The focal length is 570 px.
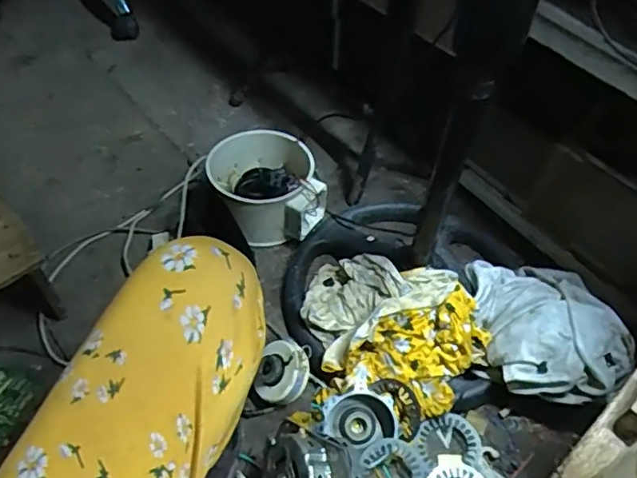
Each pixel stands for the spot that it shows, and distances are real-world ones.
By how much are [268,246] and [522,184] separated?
0.47 metres

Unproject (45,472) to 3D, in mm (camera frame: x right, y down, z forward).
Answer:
(-204, 174, 422)

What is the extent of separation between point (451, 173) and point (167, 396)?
49.5 cm

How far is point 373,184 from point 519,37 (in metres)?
0.62

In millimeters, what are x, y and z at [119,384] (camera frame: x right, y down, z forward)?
(-153, 112, 438)

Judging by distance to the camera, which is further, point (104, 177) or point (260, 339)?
point (104, 177)

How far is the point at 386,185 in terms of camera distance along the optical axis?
1.21m

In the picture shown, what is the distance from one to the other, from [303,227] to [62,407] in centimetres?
67.8

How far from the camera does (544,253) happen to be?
1071mm

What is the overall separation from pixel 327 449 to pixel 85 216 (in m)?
0.67

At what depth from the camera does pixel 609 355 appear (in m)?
0.87

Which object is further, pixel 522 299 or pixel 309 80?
pixel 309 80

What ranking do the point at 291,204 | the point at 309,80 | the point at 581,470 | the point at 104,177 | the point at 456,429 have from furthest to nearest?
the point at 309,80, the point at 104,177, the point at 291,204, the point at 456,429, the point at 581,470

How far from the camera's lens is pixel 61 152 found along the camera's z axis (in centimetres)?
116.2

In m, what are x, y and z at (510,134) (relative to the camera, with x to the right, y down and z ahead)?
(0.325, -0.177, 0.984)

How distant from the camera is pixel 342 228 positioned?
3.525 ft

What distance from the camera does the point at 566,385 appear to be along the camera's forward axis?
2.744 ft

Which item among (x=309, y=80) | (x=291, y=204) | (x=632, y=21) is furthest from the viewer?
(x=309, y=80)

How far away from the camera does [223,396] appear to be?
47.8 cm

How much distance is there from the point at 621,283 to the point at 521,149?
273mm

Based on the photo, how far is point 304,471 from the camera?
69.6cm

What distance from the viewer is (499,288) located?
935mm

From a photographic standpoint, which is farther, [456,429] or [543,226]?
[543,226]
